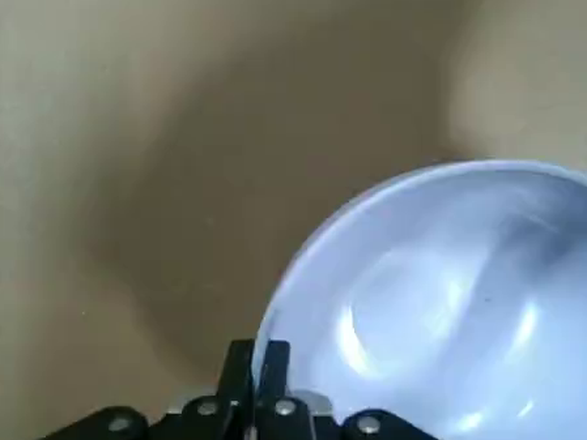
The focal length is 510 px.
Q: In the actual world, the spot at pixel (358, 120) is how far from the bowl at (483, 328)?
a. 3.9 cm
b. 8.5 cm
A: b.
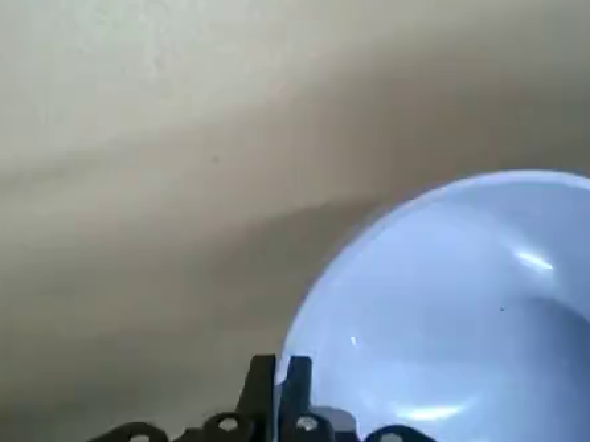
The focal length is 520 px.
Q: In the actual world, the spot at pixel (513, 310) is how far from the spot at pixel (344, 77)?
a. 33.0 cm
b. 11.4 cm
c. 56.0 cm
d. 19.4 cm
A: b.
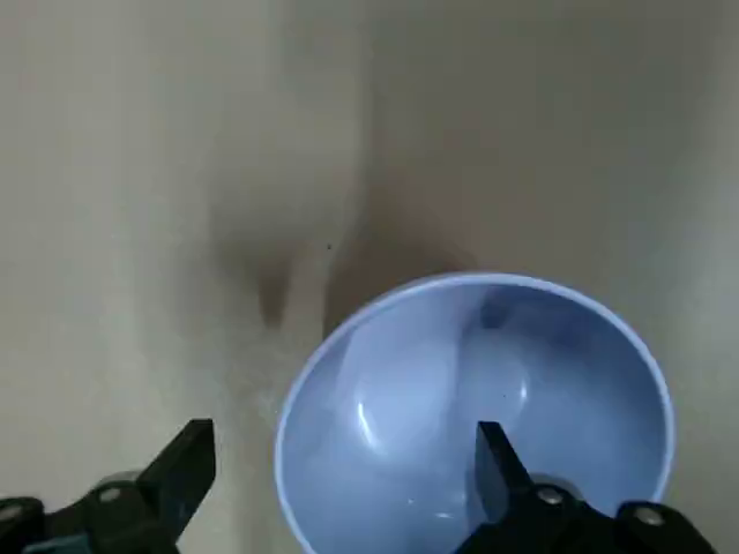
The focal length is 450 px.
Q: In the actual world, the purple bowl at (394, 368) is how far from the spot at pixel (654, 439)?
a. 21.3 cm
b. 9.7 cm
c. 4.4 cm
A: b.
